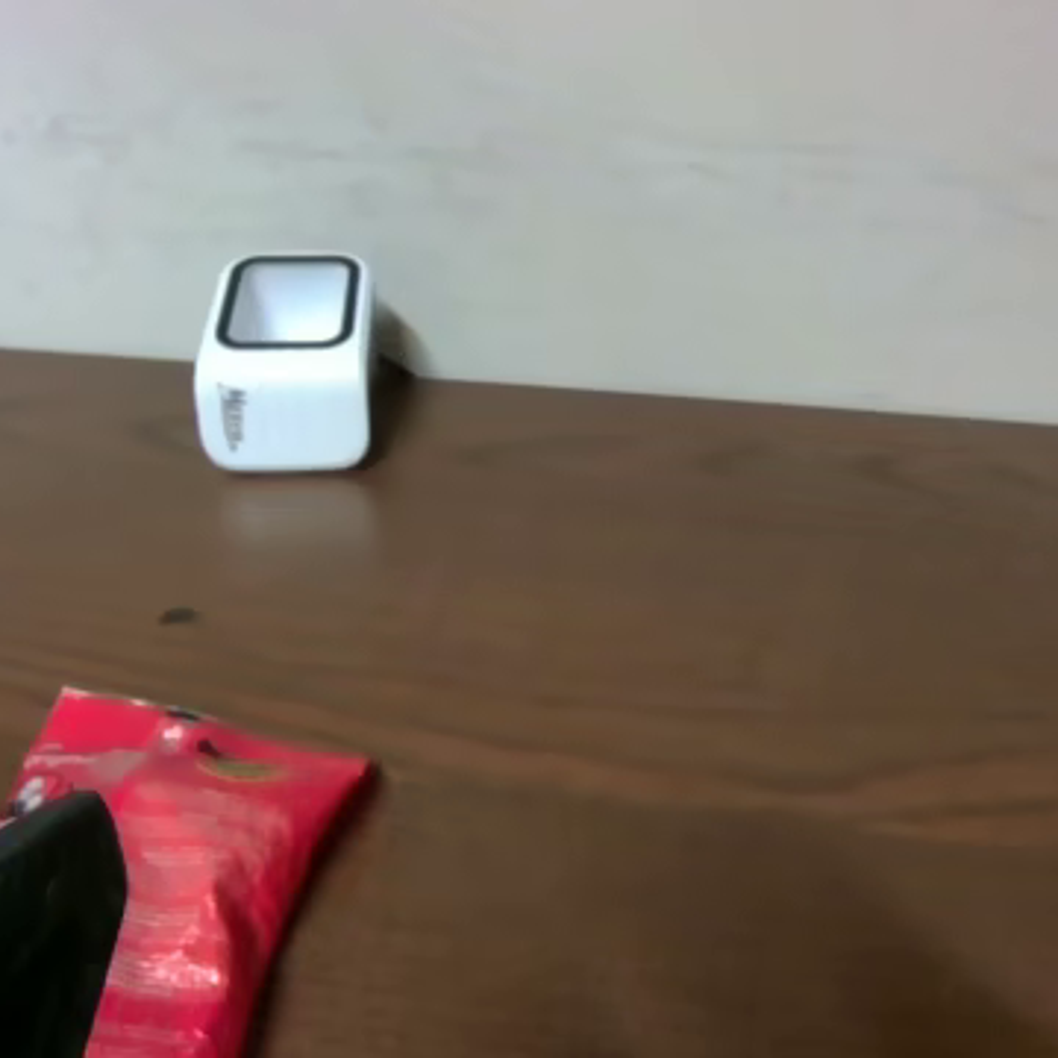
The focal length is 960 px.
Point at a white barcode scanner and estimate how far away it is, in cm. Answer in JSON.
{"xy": [283, 362], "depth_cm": 47.8}
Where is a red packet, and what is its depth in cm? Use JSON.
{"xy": [224, 797], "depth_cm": 27.1}
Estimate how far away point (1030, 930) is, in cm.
27.5
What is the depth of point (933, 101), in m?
0.507
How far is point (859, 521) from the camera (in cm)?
47.7
